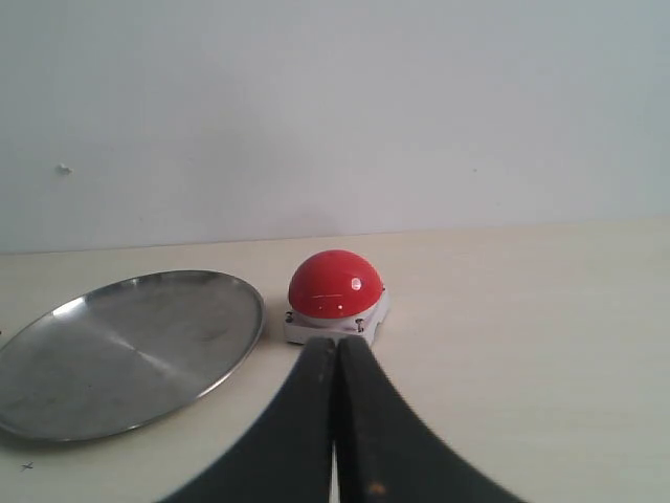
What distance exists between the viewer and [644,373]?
1.352 feet

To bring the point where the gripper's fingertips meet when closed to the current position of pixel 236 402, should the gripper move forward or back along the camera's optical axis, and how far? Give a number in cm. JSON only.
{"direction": "forward", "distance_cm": 30.6}

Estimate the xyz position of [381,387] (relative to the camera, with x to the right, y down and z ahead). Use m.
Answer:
(0.009, 0.028, 0.092)

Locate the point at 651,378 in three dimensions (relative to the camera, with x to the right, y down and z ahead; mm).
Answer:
(247, 115, 405)

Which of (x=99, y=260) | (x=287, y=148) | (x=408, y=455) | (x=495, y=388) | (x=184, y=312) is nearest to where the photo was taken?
(x=408, y=455)

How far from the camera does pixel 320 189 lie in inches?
27.06

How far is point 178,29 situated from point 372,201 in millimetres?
315

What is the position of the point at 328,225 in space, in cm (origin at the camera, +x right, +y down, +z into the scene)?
(-0.8, -0.7, 71.2)

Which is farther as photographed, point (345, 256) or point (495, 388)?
point (345, 256)

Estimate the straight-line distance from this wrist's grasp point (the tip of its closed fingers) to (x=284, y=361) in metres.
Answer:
0.363

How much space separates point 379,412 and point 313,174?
60.5 centimetres

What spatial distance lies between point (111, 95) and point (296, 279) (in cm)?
37.0

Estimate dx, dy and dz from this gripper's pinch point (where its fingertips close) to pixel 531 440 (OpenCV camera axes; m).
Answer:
(0.138, 0.114, 0.242)

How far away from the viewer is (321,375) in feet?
0.315

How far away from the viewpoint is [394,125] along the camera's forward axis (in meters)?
0.637

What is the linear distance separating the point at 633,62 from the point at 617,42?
0.031 metres

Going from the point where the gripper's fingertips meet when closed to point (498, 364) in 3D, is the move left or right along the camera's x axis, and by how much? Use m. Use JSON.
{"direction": "right", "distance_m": 0.139}

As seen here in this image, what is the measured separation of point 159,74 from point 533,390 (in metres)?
0.539

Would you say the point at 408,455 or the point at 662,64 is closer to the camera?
the point at 408,455

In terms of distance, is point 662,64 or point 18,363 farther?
point 662,64

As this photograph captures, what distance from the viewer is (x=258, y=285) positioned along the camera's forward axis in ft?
1.998

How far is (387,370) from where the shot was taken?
441 mm

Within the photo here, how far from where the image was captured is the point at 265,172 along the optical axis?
26.95 inches

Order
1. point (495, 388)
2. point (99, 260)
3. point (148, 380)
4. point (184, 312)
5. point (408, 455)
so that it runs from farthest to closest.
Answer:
point (99, 260) > point (184, 312) > point (148, 380) > point (495, 388) > point (408, 455)

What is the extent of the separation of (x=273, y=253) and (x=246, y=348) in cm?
23.0

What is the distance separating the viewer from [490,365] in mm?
436

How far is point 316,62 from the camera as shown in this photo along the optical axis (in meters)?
0.611
